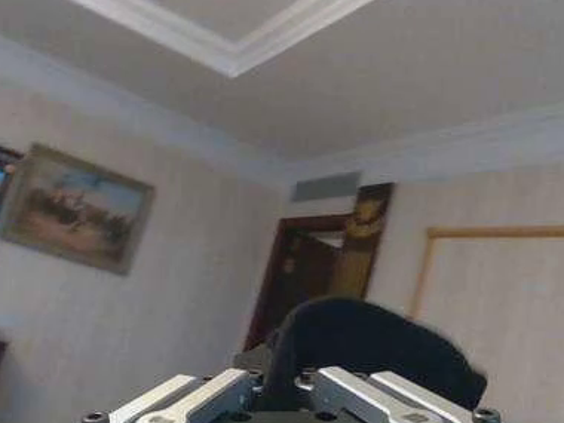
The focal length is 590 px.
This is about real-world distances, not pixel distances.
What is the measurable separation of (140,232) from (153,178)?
351 millimetres

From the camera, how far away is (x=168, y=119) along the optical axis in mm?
3679

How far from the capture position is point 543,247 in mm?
2379

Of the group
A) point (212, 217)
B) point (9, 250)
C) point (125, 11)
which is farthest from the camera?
point (212, 217)

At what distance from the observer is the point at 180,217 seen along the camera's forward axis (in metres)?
3.713

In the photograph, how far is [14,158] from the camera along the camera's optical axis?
314.6 cm

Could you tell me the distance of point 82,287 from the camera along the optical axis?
3.310m

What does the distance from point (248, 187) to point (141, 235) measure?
84.3cm

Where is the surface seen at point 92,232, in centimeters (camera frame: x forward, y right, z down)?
(337.5, -111.3, 12.2)

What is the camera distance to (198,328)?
12.258 feet

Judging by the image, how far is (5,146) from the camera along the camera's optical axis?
3140mm

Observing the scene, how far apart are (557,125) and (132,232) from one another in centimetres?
231.2

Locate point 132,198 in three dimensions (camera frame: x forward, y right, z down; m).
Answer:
(3.509, -0.907, -0.081)

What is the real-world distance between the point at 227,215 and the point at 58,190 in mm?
1125

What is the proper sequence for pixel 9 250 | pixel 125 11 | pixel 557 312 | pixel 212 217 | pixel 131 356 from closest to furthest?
pixel 557 312 < pixel 125 11 < pixel 9 250 < pixel 131 356 < pixel 212 217

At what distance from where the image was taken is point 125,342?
3.423m

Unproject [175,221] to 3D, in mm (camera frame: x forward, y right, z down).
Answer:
(3702, -679, 66)

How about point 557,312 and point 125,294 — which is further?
point 125,294

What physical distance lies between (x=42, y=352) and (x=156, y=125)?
59.41 inches

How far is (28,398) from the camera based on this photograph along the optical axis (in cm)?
310.5

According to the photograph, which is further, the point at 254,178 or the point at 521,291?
the point at 254,178

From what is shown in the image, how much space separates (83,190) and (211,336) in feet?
4.089
